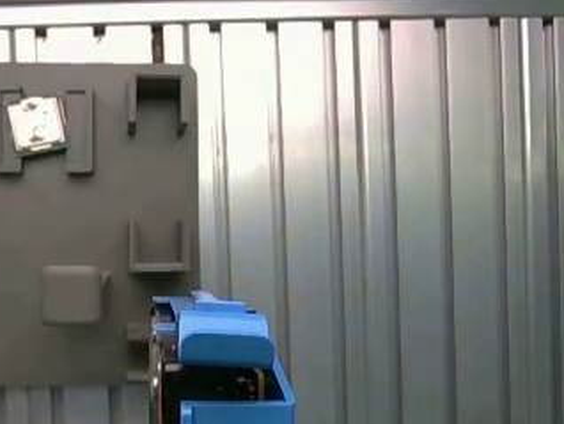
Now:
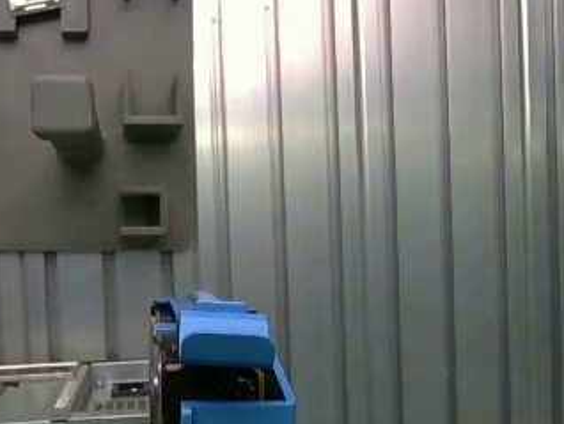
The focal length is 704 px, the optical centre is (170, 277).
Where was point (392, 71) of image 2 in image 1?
[397, 202]
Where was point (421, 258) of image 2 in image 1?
[424, 387]
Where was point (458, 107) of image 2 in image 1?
[462, 237]
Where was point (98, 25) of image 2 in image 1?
[103, 163]
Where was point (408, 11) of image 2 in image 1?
[413, 142]
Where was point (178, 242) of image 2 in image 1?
hidden
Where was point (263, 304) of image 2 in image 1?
out of view
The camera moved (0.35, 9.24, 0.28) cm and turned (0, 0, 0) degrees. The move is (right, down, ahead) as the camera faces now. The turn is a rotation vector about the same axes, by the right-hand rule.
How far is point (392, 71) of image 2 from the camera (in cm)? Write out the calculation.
Match in image 1: (397, 202)
Lens distortion: small
Without the rotation = (397, 202) rotated by (0, 0, 0) degrees = (397, 202)
Disparity in y = 202 − 71 = 131 px
Pixels from centre = 202 − 277 = -75 px
Depth = (focal length × move down − pixels from centre × move ahead) / disparity = (704 × 9.24 − (-75) × 0.28) / 131 = (6504.96 − (-21)) / 131 = 6525.96 / 131 = 49.8 cm
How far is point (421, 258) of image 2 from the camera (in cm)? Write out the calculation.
Match in image 1: (424, 387)
Lens distortion: small
Without the rotation = (424, 387) rotated by (0, 0, 0) degrees = (424, 387)
Disparity in y = 387 − 258 = 129 px
Pixels from centre = 387 − 277 = 110 px
Depth = (focal length × move down − pixels from centre × move ahead) / disparity = (704 × 9.24 − 110 × 0.28) / 129 = (6504.96 − 30.8) / 129 = 6474.16 / 129 = 50.2 cm
